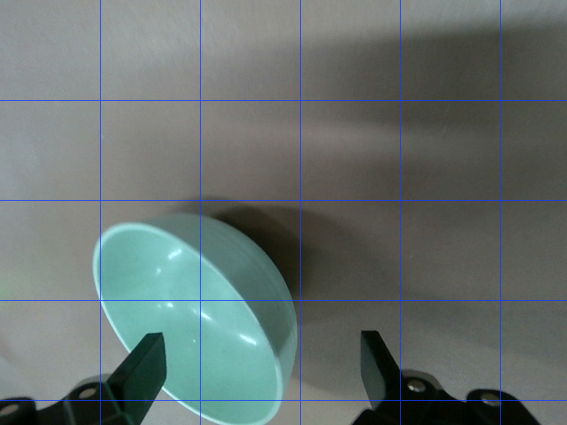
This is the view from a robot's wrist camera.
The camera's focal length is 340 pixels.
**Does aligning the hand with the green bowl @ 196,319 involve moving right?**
No

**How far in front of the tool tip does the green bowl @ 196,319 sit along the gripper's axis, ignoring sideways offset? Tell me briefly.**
The green bowl @ 196,319: 8.4 cm.

